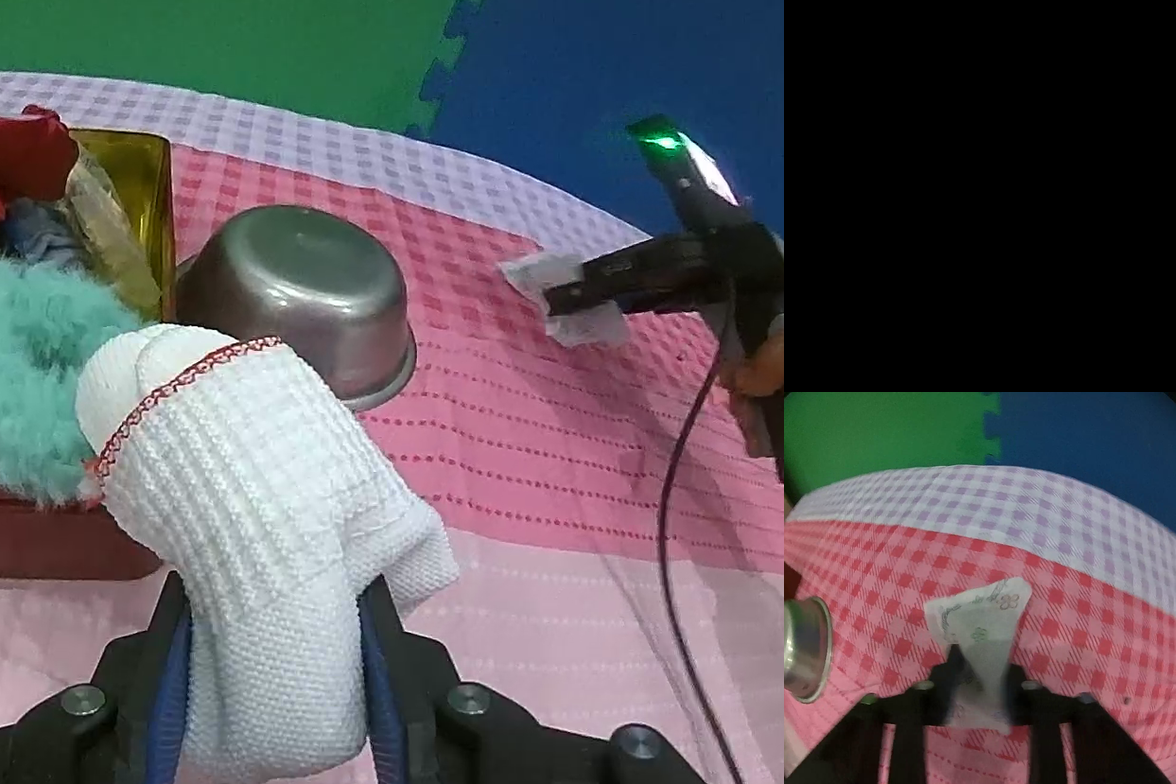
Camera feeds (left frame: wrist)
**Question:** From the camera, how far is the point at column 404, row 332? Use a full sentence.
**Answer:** As far as I can tell, the point at column 404, row 332 is 289 millimeters from the camera.

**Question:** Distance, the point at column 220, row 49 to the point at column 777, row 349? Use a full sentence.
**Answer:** The direct distance between the point at column 220, row 49 and the point at column 777, row 349 works out to 502 millimeters.

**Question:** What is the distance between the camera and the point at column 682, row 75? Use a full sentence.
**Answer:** The distance between the lens and the point at column 682, row 75 is 516 millimeters.

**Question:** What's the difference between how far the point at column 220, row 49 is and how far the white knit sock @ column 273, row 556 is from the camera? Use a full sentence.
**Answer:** The range offset of the point at column 220, row 49 beyond the white knit sock @ column 273, row 556 is 368 millimeters.

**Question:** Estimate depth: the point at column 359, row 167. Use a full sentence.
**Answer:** The depth of the point at column 359, row 167 is 473 millimeters.

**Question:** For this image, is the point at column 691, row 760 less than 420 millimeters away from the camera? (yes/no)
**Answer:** Yes.

